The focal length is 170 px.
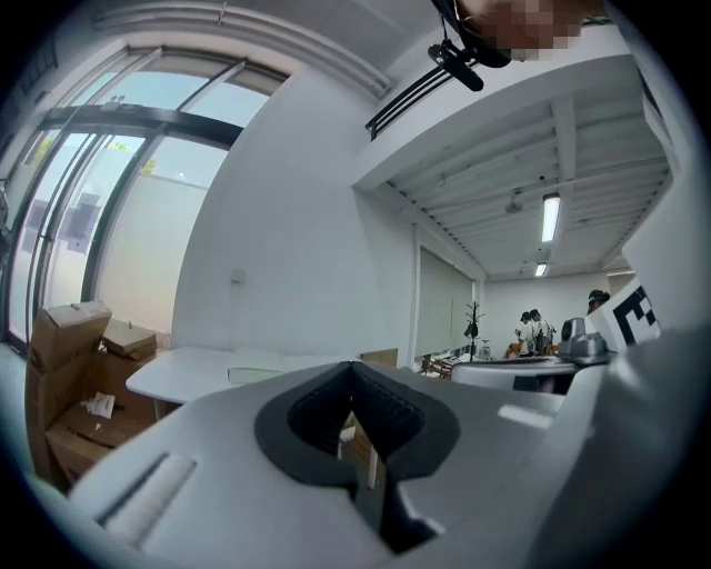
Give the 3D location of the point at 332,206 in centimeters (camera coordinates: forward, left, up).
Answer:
(149.1, 17.6, 69.9)

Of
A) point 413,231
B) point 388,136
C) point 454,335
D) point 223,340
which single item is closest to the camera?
point 223,340

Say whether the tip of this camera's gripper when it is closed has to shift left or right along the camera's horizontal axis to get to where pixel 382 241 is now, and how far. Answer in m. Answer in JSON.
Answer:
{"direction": "right", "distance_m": 0.344}

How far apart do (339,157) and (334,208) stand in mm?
697

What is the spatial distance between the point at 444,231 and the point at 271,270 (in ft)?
9.39

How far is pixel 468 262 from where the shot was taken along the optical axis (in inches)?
134.94

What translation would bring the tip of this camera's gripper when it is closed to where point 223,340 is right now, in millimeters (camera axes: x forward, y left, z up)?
(777, 826, -334)

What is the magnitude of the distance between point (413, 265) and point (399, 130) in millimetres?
1579

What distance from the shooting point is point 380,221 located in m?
1.87

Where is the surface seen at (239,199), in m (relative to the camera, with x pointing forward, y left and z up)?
(1.014, 0.814, 0.589)

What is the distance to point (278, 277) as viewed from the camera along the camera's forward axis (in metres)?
1.15

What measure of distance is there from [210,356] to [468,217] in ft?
11.03

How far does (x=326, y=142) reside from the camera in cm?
152.6

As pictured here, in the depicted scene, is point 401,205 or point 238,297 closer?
point 238,297

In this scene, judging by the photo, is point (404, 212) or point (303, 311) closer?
point (303, 311)

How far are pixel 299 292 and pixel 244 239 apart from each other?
54.9cm

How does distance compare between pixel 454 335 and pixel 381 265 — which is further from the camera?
pixel 454 335

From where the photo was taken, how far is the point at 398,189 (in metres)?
1.99

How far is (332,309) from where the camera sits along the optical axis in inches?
54.35

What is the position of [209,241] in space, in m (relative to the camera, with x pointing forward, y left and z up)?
(0.887, 0.928, 0.253)

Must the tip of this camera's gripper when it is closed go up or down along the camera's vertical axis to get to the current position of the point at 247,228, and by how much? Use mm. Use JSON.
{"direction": "up", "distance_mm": 421}

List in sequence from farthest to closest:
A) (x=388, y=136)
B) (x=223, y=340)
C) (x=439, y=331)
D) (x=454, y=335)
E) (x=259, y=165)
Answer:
(x=454, y=335) > (x=439, y=331) > (x=388, y=136) > (x=259, y=165) > (x=223, y=340)

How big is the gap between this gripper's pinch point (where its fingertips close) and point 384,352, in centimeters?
172.2

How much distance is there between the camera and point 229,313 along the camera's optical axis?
932mm

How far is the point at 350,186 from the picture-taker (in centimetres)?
165.2

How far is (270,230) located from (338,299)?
0.77 meters

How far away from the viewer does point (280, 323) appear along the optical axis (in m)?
1.12
